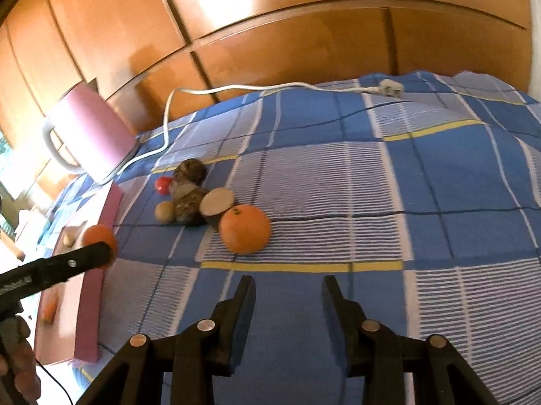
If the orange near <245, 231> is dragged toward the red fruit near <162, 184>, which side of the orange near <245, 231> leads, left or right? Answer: left
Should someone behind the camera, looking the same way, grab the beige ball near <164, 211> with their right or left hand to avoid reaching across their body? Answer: left
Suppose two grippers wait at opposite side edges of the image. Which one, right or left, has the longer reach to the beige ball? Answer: right
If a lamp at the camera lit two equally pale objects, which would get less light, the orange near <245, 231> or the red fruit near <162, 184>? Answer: the red fruit
